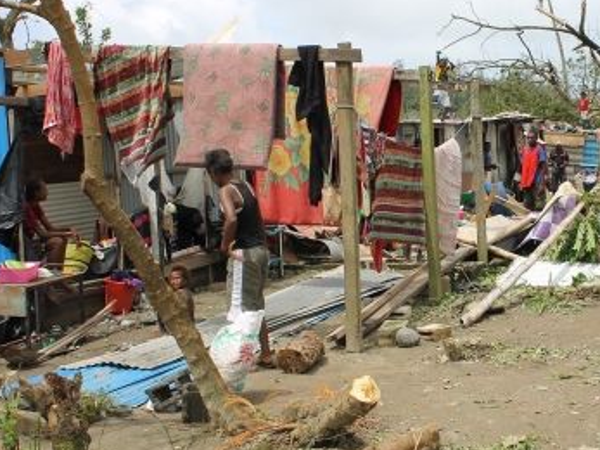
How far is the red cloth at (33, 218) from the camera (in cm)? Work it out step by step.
Edge pixels: (38, 204), (38, 236)
Actual size ≈ 32.3 cm
Size in the image = 236 − 204 = 32 px
Focal length ≈ 950 px
Distance from the camera = focal length × actual size / size in the image = 950 × 32.3 / 32 = 958.9 cm
